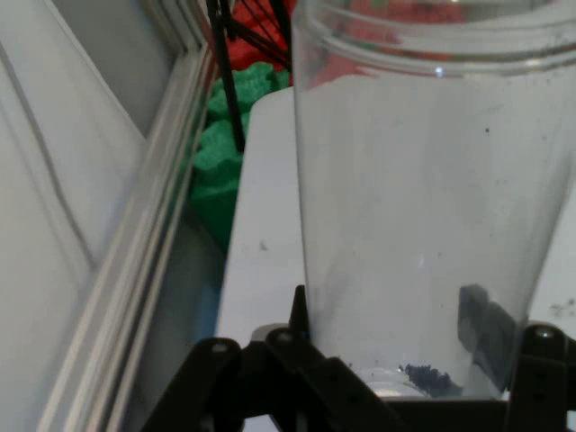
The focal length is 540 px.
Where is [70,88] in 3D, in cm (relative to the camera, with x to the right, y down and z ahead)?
(-29.3, -17.2, 73.9)

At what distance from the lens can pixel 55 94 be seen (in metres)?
0.70

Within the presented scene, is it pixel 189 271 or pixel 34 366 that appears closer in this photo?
pixel 34 366

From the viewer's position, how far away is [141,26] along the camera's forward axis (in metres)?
0.96

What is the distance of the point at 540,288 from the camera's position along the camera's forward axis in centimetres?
42.3

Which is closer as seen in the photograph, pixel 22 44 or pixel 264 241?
pixel 264 241

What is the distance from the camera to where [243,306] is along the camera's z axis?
523 mm

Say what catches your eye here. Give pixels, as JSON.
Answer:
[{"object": "jar", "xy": [423, 208]}]

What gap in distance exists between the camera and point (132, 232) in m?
0.70

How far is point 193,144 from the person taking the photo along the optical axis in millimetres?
879

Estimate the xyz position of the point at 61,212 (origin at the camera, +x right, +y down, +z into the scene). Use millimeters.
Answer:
(-275, -4, 666)

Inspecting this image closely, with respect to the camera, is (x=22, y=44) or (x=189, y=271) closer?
(x=22, y=44)

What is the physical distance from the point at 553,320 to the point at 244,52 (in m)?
0.79

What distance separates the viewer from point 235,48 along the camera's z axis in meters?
1.04

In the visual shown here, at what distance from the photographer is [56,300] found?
24.82 inches

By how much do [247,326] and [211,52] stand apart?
2.289ft

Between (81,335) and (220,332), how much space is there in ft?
0.59

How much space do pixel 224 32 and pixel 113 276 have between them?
1.171ft
